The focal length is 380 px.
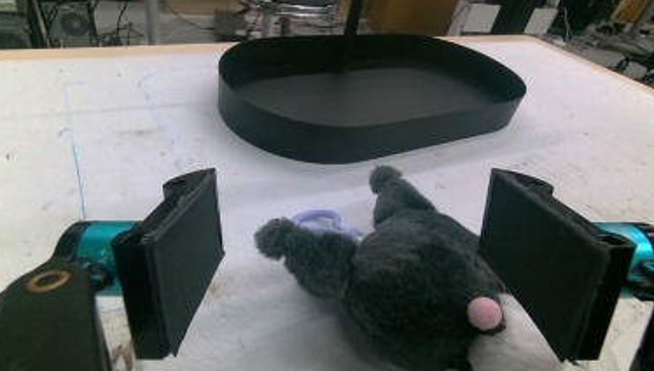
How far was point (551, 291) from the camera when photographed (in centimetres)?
8.0

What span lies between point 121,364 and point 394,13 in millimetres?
2496

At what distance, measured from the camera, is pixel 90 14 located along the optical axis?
1.29 metres

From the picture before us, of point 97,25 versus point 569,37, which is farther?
point 569,37

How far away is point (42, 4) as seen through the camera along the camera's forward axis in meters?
1.21

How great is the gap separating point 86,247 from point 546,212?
0.313 ft

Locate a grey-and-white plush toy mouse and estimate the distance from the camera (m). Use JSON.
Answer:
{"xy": [411, 286], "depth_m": 0.132}

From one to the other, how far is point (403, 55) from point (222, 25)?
75.75 inches

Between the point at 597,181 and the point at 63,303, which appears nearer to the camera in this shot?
the point at 63,303

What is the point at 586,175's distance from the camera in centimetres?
31.2

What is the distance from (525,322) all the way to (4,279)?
0.676 feet

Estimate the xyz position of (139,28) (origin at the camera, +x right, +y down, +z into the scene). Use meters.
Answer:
(-0.895, -0.744, 1.782)

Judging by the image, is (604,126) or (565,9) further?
(565,9)

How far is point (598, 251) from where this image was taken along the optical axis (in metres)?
0.07

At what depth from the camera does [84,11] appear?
1.28 metres

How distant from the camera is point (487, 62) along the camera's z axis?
0.41m

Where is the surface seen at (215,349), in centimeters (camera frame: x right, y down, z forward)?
(-4.5, 6.6, 15.1)

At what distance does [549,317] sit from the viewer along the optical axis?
0.08 metres
